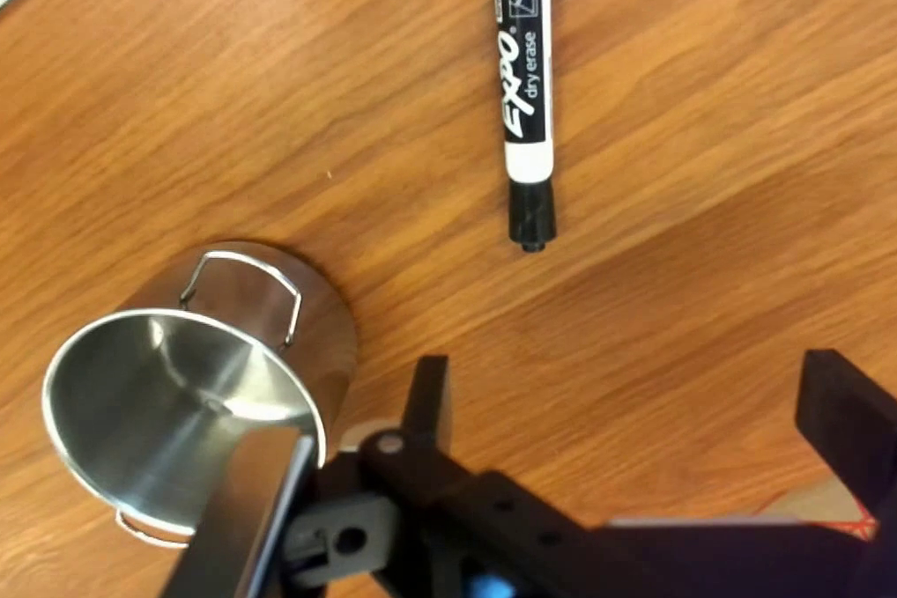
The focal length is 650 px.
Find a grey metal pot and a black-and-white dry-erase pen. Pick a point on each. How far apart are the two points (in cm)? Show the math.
Grey metal pot: at (219, 360), depth: about 28.6 cm
Black-and-white dry-erase pen: at (521, 85), depth: about 22.3 cm
Difference across the image: about 16.6 cm
Depth difference = 28.6 - 22.3 = 6.3 cm
Straight-line distance = sqrt(difference across the image^2 + depth difference^2) = sqrt(16.6^2 + 6.3^2) = 17.8 cm
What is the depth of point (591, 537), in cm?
8.7
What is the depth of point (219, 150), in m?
0.253
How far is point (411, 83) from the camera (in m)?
0.239
